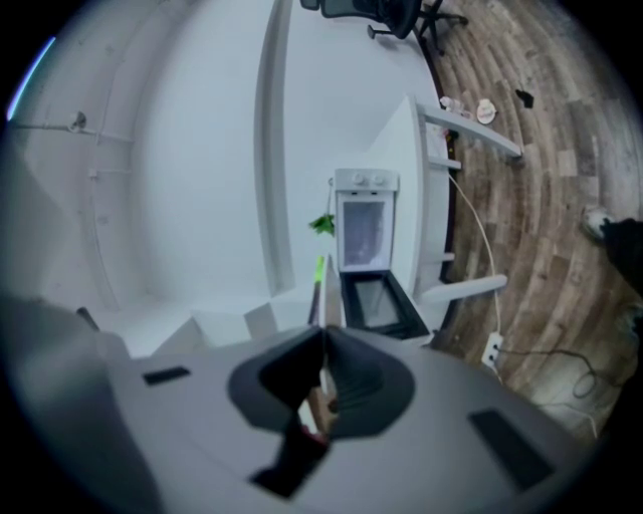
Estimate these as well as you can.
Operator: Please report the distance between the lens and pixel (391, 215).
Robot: 58.3 cm.
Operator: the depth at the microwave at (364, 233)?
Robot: 73.1 cm.
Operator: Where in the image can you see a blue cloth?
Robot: This photo doesn't show any blue cloth.
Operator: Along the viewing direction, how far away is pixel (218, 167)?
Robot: 84.5 cm.
